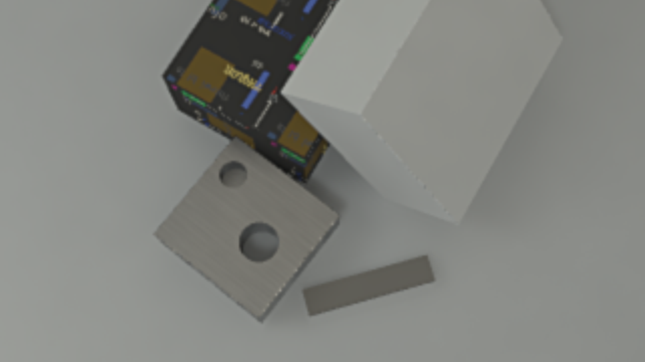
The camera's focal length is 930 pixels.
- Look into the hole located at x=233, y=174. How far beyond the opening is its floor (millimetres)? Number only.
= 13
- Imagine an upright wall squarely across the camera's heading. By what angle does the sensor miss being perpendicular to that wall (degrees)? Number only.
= 14
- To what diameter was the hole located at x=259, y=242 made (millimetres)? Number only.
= 19
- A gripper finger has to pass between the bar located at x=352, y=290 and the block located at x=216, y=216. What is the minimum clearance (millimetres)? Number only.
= 6
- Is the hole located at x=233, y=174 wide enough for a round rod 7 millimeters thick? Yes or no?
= Yes.
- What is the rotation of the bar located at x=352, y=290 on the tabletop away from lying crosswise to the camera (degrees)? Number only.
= 16
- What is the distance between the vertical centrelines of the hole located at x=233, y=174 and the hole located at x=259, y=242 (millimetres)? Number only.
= 35
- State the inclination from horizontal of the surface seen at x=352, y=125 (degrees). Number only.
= 90
